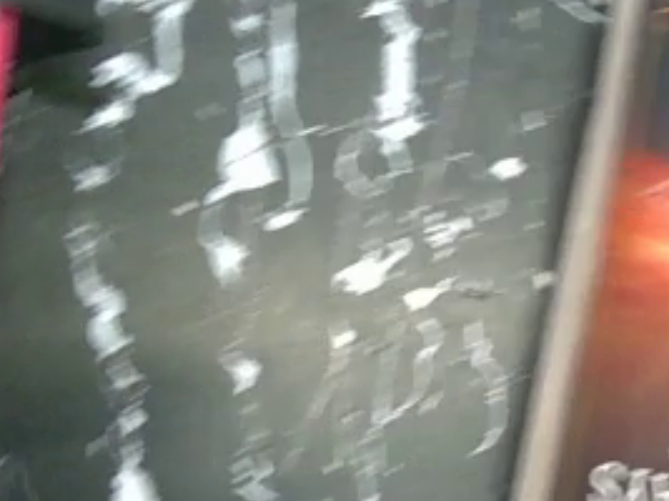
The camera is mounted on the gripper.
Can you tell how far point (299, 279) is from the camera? 32.6 centimeters.
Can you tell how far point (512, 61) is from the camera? 34.3 centimeters.
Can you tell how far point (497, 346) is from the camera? 33.2 centimeters.
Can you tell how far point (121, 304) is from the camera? 31.7 centimeters.
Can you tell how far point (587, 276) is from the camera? 32.1 centimeters.
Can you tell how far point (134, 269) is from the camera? 31.9 centimeters.
